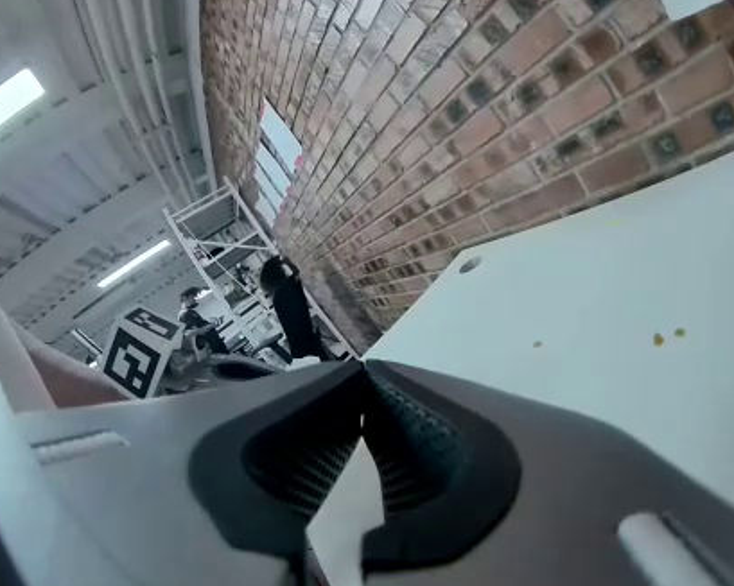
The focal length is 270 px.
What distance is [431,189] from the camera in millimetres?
641

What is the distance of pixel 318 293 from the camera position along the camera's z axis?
2.11 m

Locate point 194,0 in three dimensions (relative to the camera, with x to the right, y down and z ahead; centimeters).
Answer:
(-92.9, -146.2, 72.8)

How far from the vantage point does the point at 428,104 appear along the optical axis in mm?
477

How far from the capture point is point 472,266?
57.4cm

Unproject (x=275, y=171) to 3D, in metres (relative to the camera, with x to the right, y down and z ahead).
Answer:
(-0.482, -0.620, 1.258)

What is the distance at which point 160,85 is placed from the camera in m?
1.21

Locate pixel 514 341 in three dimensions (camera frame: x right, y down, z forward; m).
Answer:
(0.174, 0.063, 0.308)

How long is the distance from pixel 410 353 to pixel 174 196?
145.40 inches

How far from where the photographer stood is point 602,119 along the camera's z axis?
279 mm

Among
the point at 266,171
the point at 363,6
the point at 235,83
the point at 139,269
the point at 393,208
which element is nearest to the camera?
the point at 363,6

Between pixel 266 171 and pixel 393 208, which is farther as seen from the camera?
pixel 266 171

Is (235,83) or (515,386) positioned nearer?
(515,386)

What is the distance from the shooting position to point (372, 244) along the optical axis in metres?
1.04

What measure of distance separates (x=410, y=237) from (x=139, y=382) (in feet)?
2.53

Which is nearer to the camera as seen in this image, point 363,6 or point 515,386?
point 515,386

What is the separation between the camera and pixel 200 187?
10.005 ft

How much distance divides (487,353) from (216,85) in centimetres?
184.1

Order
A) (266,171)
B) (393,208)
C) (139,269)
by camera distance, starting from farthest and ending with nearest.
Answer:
(139,269) → (266,171) → (393,208)

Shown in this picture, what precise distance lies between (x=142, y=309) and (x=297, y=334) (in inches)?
42.24

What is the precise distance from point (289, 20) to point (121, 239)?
158.85 inches

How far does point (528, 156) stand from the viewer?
16.28 inches

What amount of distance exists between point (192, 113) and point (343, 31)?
8.725ft
